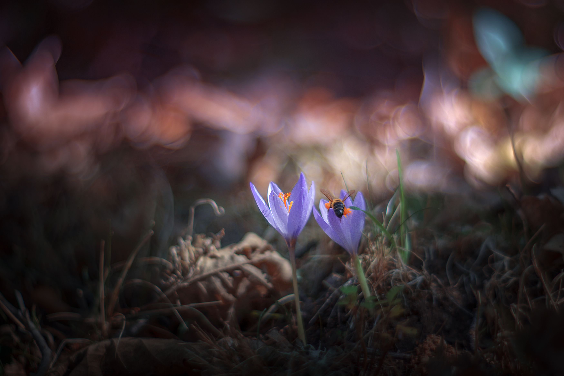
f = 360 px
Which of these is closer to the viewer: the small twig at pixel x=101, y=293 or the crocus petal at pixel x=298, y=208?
The crocus petal is closer.

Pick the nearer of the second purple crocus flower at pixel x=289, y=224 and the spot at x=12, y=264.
The second purple crocus flower at pixel x=289, y=224 is closest.

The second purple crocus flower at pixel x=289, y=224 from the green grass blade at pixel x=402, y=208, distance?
Approximately 7.5 centimeters.

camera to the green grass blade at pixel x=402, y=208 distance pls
It's about 21.8 centimeters away.

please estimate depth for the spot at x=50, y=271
Close to 29.5 centimeters.

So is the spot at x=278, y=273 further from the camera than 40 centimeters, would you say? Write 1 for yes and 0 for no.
0

